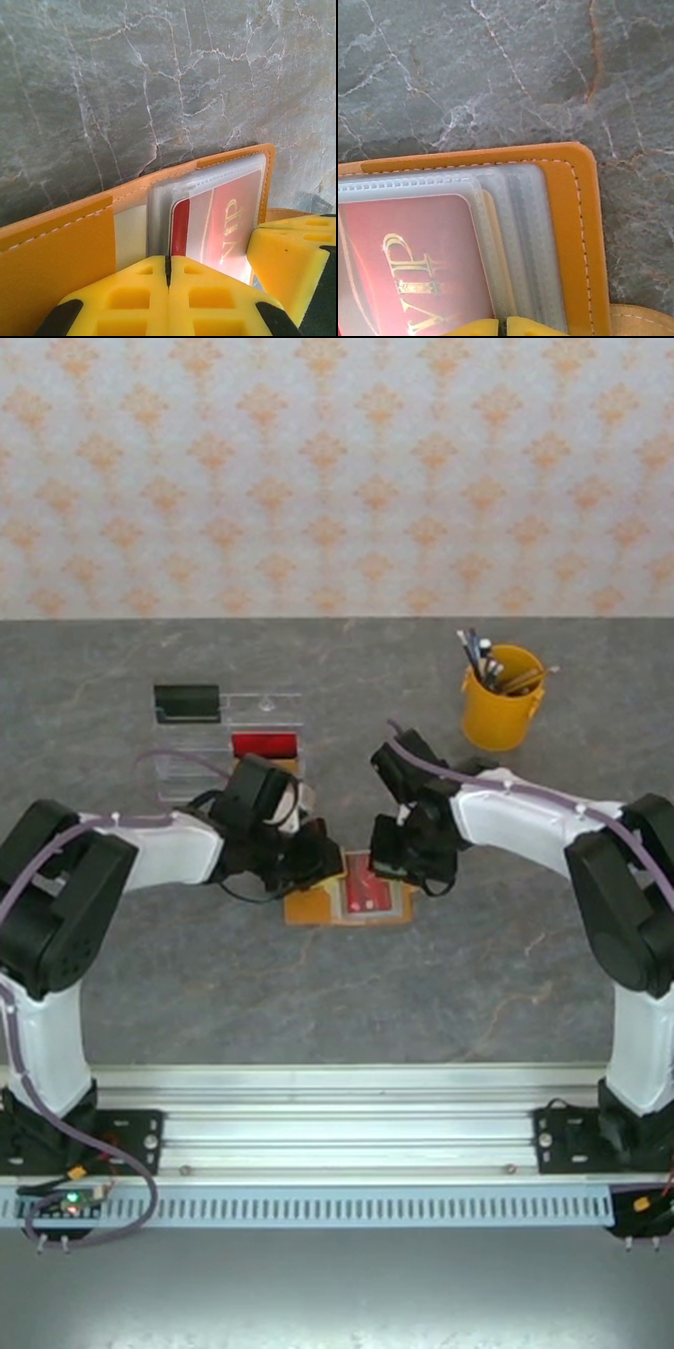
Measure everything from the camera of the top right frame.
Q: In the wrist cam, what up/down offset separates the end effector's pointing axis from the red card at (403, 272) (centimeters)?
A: up: 1.1
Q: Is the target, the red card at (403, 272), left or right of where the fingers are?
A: left
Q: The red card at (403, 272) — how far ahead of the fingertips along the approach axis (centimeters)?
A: 1.0
